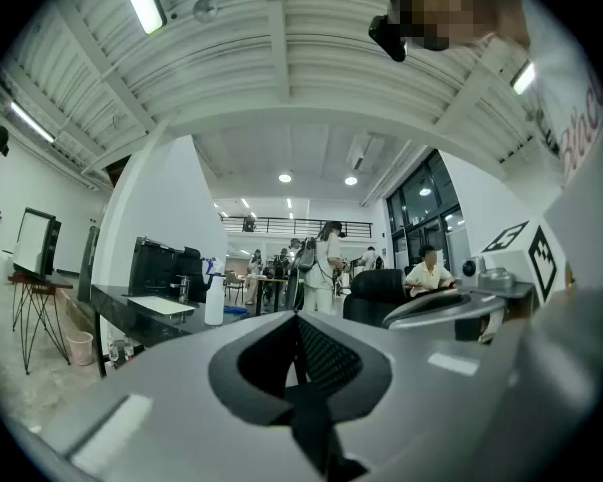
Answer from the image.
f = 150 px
Operator: Can you tell me whether the surface at (x=362, y=284) or the surface at (x=314, y=165) is closer to the camera? Return JSON.
Robot: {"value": "surface at (x=362, y=284)"}
Operator: What's the as-the-crow-flies distance from the surface at (x=376, y=120) to the surface at (x=314, y=165)? Measure in m. Return JSON.
Robot: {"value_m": 4.96}
Operator: How much larger is the depth of the surface at (x=376, y=214) than that of the surface at (x=281, y=127)? Measure in m. Return JSON.
Robot: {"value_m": 2.11}
